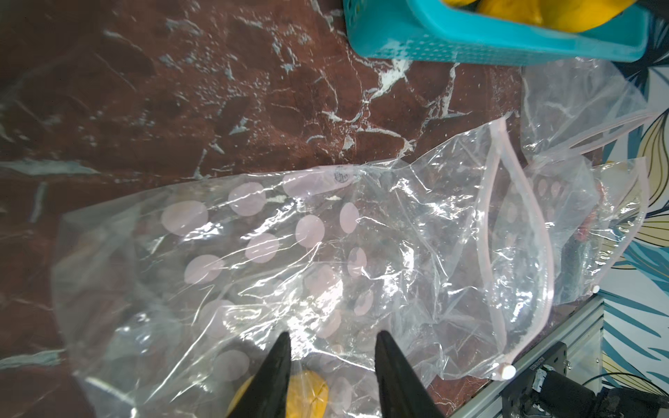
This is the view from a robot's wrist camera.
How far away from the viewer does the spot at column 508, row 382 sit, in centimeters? 37.7 cm
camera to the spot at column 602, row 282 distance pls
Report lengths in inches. 21.6 in
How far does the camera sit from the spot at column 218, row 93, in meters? 0.166 m
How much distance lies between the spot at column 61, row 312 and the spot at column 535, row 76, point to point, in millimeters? 567 mm
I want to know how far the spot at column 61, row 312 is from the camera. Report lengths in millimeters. 138 mm
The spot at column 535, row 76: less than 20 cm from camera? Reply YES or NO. NO
